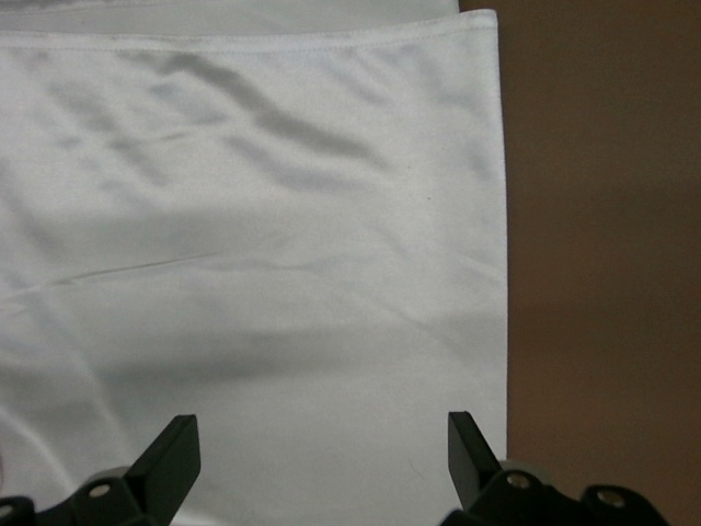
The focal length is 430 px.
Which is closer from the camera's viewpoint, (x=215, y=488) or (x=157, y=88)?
(x=157, y=88)

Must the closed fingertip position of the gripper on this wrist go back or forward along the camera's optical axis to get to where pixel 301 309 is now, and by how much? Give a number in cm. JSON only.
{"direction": "forward", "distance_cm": 12.8}

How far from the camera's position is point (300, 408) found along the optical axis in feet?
0.996

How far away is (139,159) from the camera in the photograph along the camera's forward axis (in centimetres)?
27.0

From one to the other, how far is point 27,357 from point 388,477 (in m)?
0.268

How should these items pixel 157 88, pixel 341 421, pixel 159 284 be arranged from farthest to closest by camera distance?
1. pixel 341 421
2. pixel 159 284
3. pixel 157 88

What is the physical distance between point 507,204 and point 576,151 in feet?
0.191

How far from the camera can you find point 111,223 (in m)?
0.275

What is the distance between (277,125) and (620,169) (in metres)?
0.234

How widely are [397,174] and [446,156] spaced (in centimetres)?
3.4

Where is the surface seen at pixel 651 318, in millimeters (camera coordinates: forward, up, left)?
(307, -39, -218)

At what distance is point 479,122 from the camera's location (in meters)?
0.272

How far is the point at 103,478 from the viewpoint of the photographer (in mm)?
106

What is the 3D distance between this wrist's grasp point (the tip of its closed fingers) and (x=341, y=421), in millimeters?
153

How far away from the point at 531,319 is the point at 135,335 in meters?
0.278

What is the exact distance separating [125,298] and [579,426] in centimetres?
34.2

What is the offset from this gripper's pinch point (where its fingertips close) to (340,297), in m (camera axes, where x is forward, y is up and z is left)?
(0.128, 0.037, -0.002)

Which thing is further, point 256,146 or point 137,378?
point 137,378

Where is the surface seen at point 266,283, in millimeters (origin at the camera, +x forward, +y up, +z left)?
(288, -13, 58)

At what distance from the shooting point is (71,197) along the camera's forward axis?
0.891 feet

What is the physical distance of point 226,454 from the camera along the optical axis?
1.005 ft

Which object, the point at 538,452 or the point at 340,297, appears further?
the point at 538,452

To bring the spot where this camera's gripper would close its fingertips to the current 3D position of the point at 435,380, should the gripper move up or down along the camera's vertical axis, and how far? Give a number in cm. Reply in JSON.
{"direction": "down", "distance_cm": 2.4}

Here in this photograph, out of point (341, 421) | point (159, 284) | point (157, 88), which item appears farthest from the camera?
point (341, 421)

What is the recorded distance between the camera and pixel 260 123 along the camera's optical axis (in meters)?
0.270

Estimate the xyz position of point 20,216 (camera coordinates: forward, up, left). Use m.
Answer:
(0.272, 0.031, 0.215)

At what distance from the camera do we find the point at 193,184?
0.274 metres
